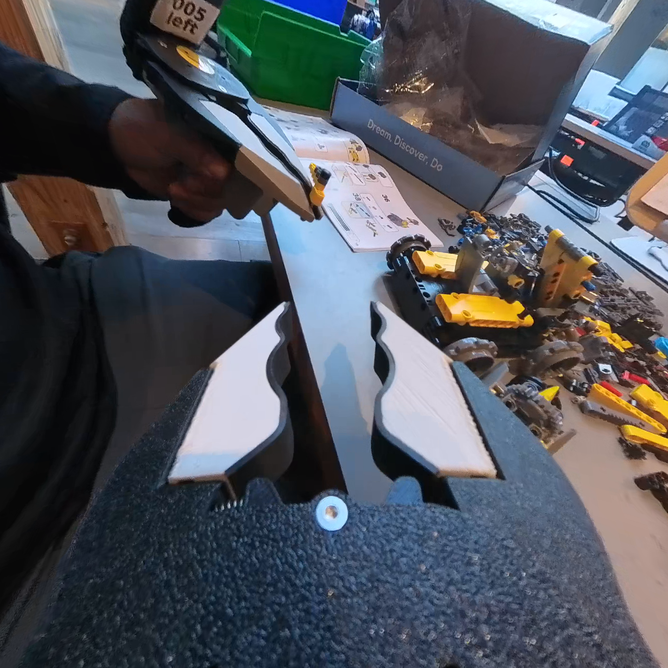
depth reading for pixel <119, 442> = 20 cm.
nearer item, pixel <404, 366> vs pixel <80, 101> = Pixel <404, 366>.
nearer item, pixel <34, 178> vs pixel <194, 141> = Pixel <194, 141>.
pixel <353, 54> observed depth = 49 cm.
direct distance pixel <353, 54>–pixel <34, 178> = 84 cm.
